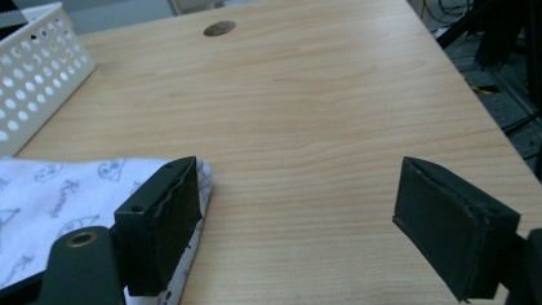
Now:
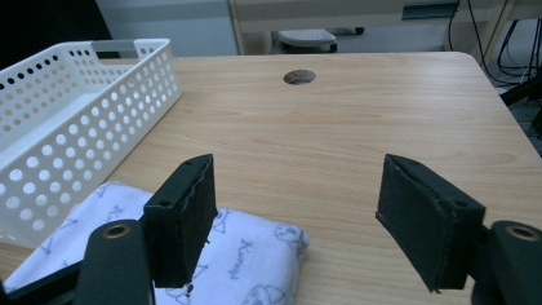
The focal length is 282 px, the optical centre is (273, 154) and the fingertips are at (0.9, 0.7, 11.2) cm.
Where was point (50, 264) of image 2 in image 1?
out of view
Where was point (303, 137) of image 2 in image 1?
[221, 83]
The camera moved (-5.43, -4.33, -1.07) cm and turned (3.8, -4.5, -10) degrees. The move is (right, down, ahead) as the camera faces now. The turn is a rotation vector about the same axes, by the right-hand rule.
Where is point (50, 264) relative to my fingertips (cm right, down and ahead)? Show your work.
In image 1: out of view, so can't triangulate
Depth by eye ≈ 19.5 cm
Right of the camera ≈ -15.6 cm
Down from the camera ≈ 7.7 cm
Offset = (right, down, depth) − fingertips = (-15.6, 7.7, 19.5) − (0.9, 0.7, 11.2) = (-16.5, 7.0, 8.3) cm
If I closed now, would that point be between the fingertips? no
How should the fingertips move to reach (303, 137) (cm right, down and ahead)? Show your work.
In image 1: (221, 83)
Lens distortion: small
With the camera's turn undone = (221, 83) rotated by (-3.8, 4.5, 10) degrees = (255, 97)
Disparity in x = 255 − 303 = -48 px
Pixels from centre = 255 − 273 = -18 px
Depth = (focal length × move right − pixels from centre × move ahead) ÷ disparity = (282 × (-5.43) − (-18) × (-1.07)) ÷ (-48) = (-1531.26 − 19.26) ÷ (-48) = -1550.52 ÷ (-48) = 32.3 cm
Right of the camera = (x − centre x) × depth ÷ focal length = (303 − 273) × 32.3 ÷ 282 = 3.4 cm
Down from the camera = (y − centre y) × depth ÷ focal length = (137 − 154) × 32.3 ÷ 282 = -1.9 cm
Offset = (right, down, depth) − fingertips = (3.4, -1.9, 32.3) − (0.9, 0.7, 11.2) = (2.5, -2.6, 21.1) cm
If I closed now, would that point be between the fingertips? no
